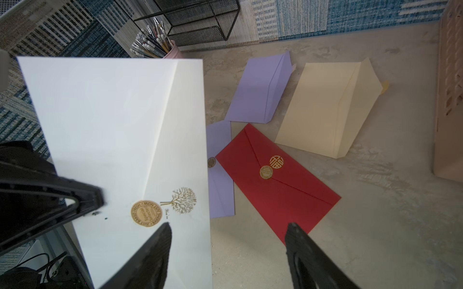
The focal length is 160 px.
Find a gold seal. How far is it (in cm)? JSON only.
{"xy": [147, 212], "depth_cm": 14.7}
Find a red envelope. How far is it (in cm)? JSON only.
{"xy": [290, 198], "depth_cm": 27.9}
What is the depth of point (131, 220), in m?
0.147
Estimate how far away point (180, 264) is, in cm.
16.4
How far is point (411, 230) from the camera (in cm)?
20.8
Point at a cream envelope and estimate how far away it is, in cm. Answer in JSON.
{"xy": [338, 89], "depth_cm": 34.2}
